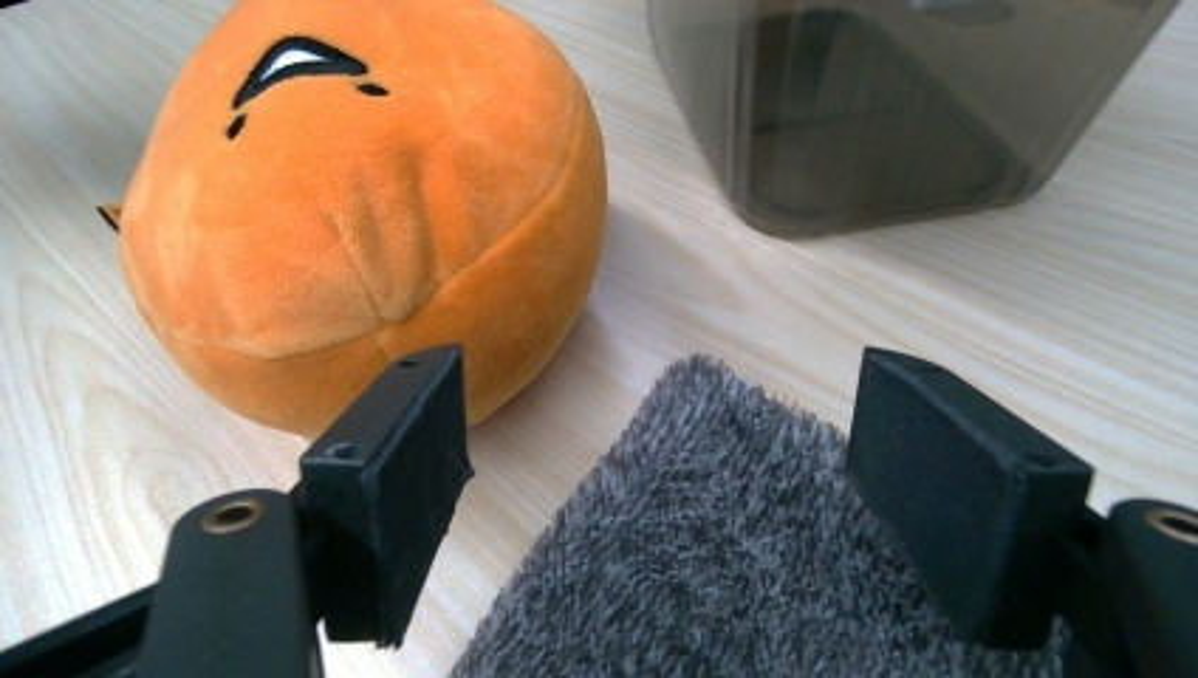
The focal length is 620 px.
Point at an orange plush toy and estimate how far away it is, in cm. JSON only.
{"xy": [363, 213], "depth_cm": 11.8}
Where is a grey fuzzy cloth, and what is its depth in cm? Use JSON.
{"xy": [713, 566], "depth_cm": 13.9}
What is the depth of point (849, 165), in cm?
20.7
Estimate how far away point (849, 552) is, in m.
0.135
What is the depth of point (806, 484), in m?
0.144
